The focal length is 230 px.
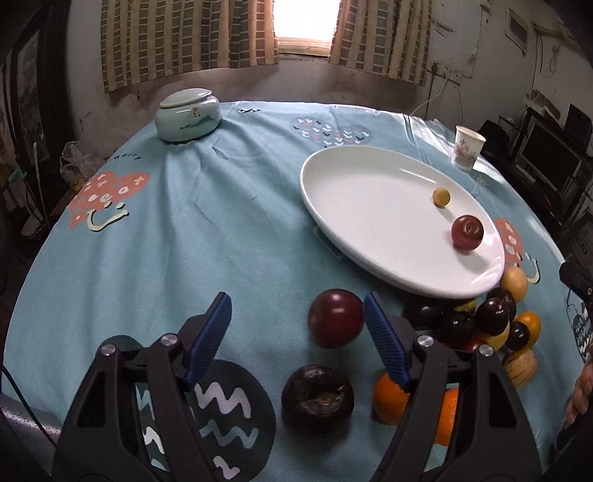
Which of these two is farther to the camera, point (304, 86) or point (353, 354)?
point (304, 86)

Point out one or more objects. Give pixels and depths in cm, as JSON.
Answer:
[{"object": "white plate", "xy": [370, 237], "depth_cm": 21.5}, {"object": "lidded ceramic jar", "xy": [186, 114], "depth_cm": 33.1}, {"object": "orange", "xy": [388, 401], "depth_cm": 9.9}, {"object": "small yellow fruit", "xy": [441, 196], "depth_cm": 25.9}, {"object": "paper cup", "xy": [467, 151], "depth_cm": 34.6}, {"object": "black-purple fruit", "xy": [316, 396], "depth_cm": 10.8}]

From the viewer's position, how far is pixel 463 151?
1.154 feet

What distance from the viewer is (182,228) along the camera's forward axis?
0.214 m

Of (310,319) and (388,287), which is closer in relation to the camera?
(310,319)

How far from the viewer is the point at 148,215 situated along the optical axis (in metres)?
0.224

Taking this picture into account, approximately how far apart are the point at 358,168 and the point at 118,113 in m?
1.275

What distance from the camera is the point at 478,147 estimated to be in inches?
12.98

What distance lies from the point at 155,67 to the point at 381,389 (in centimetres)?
122.9

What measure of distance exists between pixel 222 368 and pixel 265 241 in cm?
12.1

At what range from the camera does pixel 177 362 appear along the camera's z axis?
2.53 inches

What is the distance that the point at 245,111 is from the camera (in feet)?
1.465

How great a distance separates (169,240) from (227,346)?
0.122 meters

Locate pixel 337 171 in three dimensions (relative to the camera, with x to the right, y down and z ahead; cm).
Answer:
(5.2, -8.2, 28.2)

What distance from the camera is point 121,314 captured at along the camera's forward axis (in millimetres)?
140

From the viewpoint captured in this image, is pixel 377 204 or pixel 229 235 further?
pixel 377 204

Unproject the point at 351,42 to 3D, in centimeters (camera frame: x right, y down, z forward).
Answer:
(22.3, -78.1, 66.1)

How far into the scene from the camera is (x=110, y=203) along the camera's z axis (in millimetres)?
232
